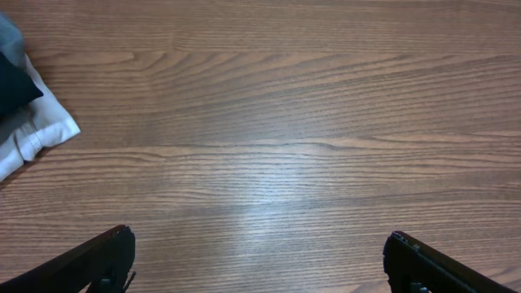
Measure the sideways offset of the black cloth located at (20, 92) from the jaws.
Left: 19.2 cm.

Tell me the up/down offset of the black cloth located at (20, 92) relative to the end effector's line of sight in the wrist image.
Up: 1.9 cm.

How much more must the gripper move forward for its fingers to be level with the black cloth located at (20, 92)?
13.6 cm.

